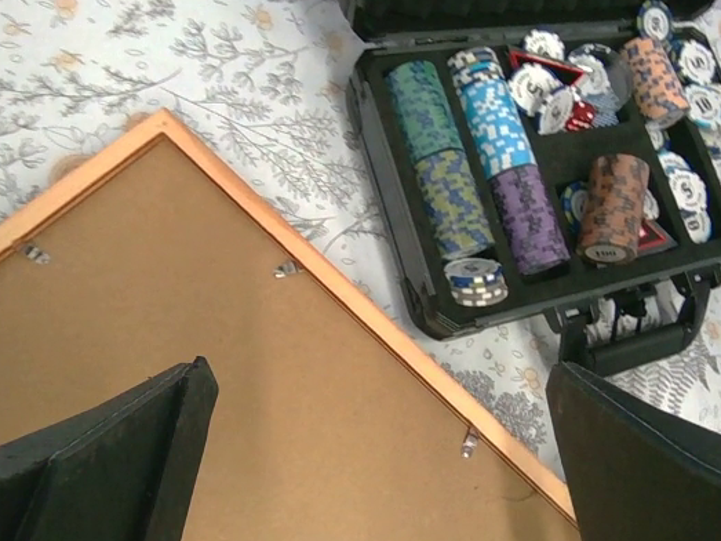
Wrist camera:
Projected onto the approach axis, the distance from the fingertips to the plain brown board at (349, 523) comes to 4.5 cm.
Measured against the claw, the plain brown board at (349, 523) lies left.
